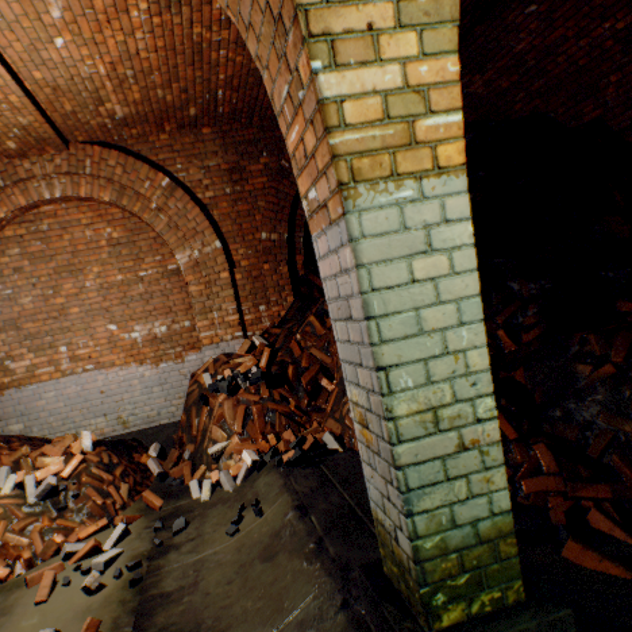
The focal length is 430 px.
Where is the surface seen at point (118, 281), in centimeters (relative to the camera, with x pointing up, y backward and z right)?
(52, -646, -306)

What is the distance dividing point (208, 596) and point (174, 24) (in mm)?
4947

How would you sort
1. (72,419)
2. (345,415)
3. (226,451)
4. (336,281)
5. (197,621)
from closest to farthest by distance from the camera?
(336,281) → (197,621) → (345,415) → (226,451) → (72,419)

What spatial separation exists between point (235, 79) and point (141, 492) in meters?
5.35

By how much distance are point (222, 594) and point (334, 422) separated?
2389mm

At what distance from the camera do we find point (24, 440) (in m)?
5.82

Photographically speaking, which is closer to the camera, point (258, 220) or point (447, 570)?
point (447, 570)

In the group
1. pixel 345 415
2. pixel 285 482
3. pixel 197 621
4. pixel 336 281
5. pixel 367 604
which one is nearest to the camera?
pixel 336 281

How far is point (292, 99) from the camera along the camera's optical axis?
5.63 ft

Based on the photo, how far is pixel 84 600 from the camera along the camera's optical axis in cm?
323

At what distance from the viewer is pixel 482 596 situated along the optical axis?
165 centimetres

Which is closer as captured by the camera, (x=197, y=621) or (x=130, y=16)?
(x=197, y=621)

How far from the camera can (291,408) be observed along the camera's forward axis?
5373 millimetres

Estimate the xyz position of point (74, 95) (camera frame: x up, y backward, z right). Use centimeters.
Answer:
(251, -487, -276)

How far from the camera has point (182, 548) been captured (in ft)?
11.6

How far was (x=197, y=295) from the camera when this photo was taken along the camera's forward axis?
6.49 m

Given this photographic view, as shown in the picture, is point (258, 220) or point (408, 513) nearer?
point (408, 513)

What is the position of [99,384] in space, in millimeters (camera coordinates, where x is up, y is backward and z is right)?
(-1063, -6352, -3357)

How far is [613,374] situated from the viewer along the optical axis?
3.50 metres

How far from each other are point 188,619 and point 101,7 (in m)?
4.88

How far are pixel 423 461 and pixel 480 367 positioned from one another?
15.9 inches

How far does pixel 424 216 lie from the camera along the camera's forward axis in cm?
159

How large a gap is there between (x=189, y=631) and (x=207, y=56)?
533cm
